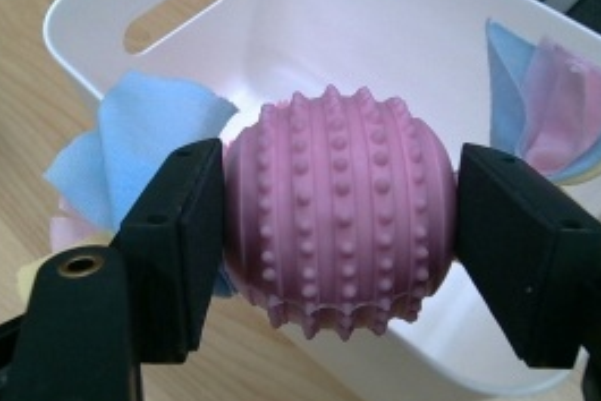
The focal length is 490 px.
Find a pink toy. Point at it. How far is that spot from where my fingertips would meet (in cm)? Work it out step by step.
Where the fingertips would meet: pixel (339, 191), depth ≈ 11.2 cm
Pink toy: pixel (339, 209), depth ≈ 9.1 cm
Forward = object depth − fingertip depth = 9.1 − 11.2 = -2.1 cm
Right of the fingertips ≈ -0.2 cm
Down from the fingertips ≈ 0.2 cm
Distance = √(forward² + right² + down²) = √((-2.1)² + (-0.2)² + 0.2²) = 2.1 cm
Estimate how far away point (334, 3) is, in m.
0.330
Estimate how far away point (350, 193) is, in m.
0.093
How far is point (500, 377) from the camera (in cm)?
20.0
